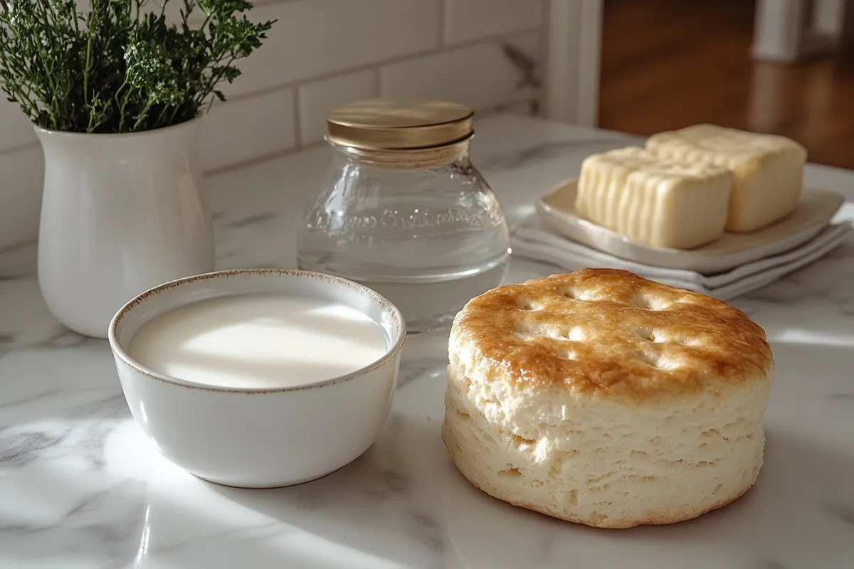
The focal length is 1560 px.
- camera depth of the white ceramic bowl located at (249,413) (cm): 48.0
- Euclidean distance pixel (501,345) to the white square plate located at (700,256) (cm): 18.6
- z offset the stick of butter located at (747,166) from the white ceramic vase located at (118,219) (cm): 9.9
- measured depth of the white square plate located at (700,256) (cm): 65.9
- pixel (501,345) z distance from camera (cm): 50.1
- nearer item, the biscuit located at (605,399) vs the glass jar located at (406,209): biscuit
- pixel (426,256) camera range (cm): 60.9
